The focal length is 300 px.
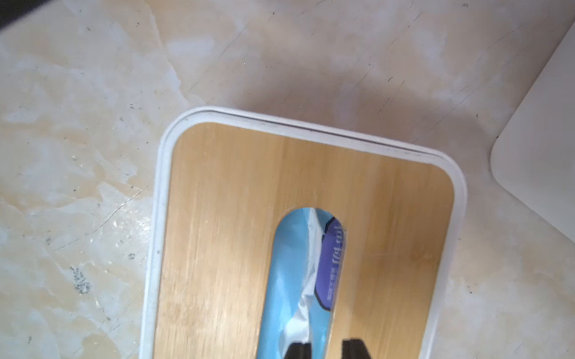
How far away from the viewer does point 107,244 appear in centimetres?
18.5

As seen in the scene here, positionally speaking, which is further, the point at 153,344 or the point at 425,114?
the point at 425,114

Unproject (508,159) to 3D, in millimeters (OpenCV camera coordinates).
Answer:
(126, -10, 157)

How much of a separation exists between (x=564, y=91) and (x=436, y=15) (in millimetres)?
77

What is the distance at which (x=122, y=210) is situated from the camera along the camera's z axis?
0.18m

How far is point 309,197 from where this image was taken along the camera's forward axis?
0.12 metres

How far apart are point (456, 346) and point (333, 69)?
7.37 inches

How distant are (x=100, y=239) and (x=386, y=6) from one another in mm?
204

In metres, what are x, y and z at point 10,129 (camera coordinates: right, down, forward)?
(-0.146, -0.024, 0.180)

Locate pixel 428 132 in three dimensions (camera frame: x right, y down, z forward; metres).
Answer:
(0.086, -0.026, 0.172)

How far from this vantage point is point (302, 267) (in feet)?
0.41

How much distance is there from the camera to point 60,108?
6.99 inches

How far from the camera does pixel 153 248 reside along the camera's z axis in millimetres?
123

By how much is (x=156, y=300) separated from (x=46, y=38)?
0.14 metres

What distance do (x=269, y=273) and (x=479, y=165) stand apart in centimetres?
14.3

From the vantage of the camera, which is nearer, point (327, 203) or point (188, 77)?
point (327, 203)

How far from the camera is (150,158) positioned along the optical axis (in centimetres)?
17.9

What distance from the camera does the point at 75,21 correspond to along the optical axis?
17.2 cm

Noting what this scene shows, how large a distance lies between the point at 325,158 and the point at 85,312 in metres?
0.17

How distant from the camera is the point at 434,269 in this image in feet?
0.40
